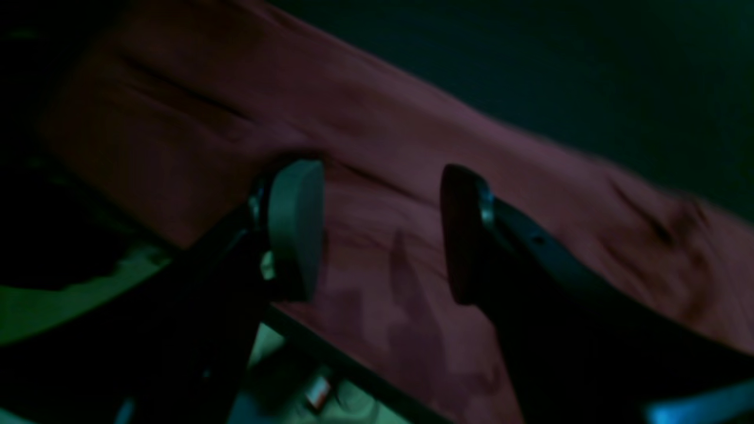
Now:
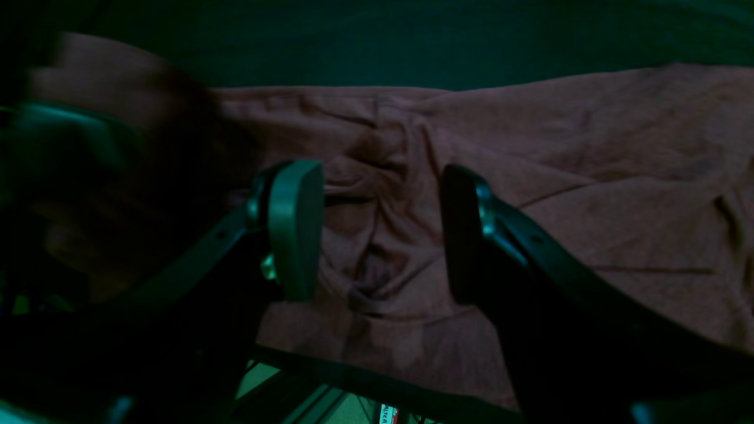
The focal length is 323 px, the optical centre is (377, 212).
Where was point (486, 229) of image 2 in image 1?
on the gripper
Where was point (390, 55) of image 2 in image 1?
[603, 121]
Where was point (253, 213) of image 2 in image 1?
on the gripper
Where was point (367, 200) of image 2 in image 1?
hidden
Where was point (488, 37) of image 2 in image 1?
[709, 154]
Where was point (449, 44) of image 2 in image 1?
[667, 141]
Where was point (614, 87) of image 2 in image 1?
out of view
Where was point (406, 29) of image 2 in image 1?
[630, 104]
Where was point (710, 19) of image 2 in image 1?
out of view
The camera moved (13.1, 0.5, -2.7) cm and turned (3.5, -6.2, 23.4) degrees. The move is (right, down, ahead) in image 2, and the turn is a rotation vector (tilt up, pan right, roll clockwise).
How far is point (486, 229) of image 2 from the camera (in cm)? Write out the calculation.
Same point in image 1: it moves with the camera, so can't triangulate
Depth by eye ≈ 7.9 cm
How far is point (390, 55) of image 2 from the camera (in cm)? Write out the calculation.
Same point in image 1: (603, 121)
Lens distortion: small
Without the rotation = (603, 121) rotated by (-3.5, 6.2, -23.4) degrees = (596, 42)
Disparity in x = 596 - 390 = 206 px
Pixels from centre = 596 - 377 = 219 px
Depth = (focal length · move right - pixels from centre · move ahead) / disparity = (323 · 13.1 - 219 · (-2.7)) / 206 = (4231.3 - (-591.3)) / 206 = 4822.6 / 206 = 23.4 cm
